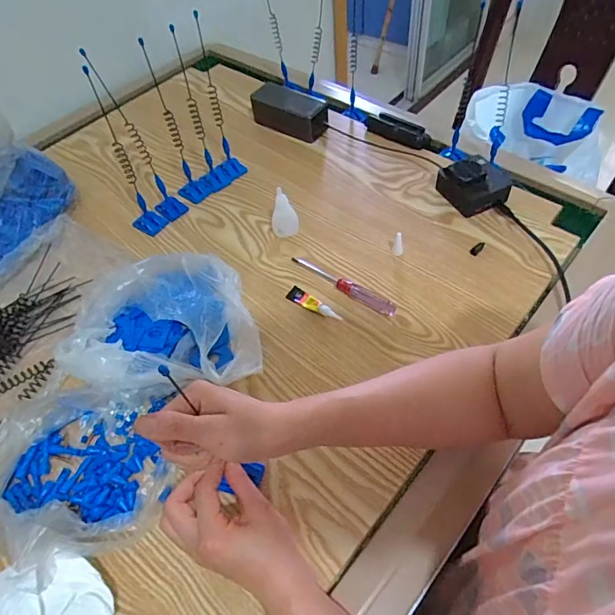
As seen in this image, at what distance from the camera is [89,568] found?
0.39 meters

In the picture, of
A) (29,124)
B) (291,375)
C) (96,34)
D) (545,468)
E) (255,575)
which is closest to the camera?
(545,468)

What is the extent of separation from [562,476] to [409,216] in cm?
43.6

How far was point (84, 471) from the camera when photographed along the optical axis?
462 millimetres

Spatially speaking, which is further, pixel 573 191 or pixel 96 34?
pixel 96 34

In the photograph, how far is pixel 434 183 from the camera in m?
0.68

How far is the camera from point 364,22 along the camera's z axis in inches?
97.95

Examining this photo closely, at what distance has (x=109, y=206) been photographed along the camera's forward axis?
2.337 feet

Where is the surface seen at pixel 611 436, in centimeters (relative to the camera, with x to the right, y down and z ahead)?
(17.1, 7.2, 25.4)

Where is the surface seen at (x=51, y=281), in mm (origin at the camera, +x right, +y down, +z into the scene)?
(-342, -35, 610)

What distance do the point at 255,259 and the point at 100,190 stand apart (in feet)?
1.04

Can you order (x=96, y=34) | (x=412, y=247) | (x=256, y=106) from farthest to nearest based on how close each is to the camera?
(x=96, y=34)
(x=256, y=106)
(x=412, y=247)

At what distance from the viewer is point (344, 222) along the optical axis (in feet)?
2.13

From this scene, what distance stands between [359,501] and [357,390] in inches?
4.98

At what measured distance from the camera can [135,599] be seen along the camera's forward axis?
0.40 meters

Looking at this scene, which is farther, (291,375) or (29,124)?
(29,124)

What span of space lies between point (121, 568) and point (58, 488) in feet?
0.34

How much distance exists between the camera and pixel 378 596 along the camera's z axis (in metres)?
0.40

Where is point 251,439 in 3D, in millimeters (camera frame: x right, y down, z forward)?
(-40, 96, 330)

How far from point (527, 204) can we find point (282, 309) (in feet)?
1.25

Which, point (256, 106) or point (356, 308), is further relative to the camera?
point (256, 106)

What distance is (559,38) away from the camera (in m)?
0.93

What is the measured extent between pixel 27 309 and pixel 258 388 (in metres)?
0.33
